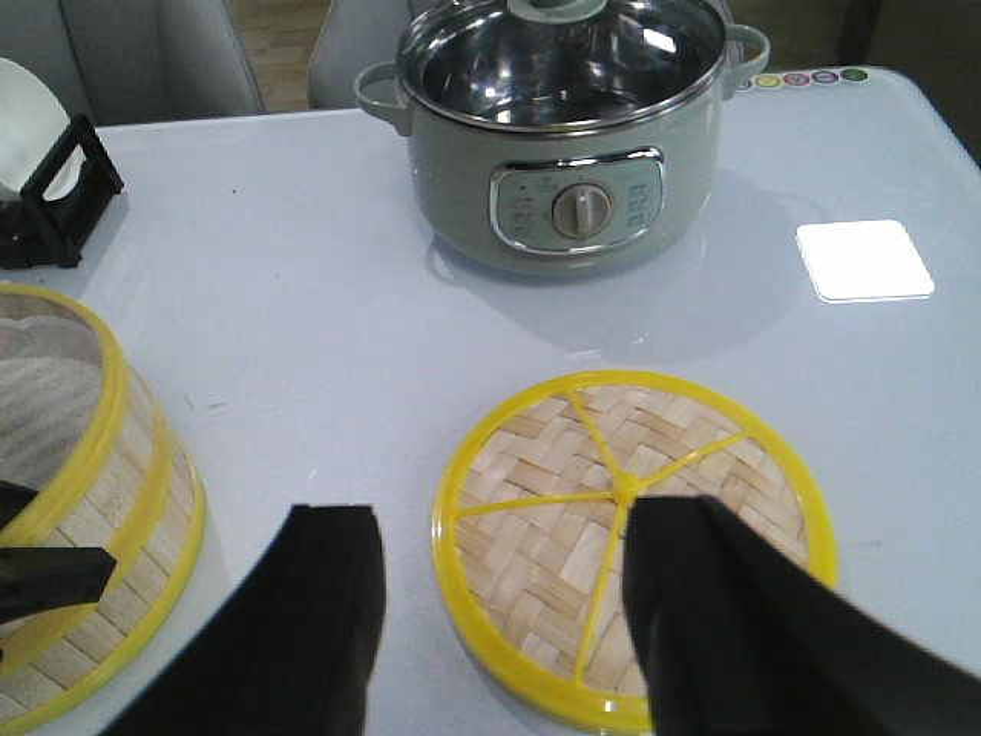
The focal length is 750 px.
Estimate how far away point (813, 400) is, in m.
0.498
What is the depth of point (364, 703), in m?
0.100
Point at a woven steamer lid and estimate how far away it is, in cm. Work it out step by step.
Location: (540, 486)
Endpoints: (469, 650), (758, 420)
Apparent span = sqrt((758 - 469)^2 + (650 - 420)^2) = 369 px
Actual span ≈ 22.0 cm
Depth = focal length * actual span / apparent span = 750 * 22.0 / 369 = 44.7 cm
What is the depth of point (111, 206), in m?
0.715
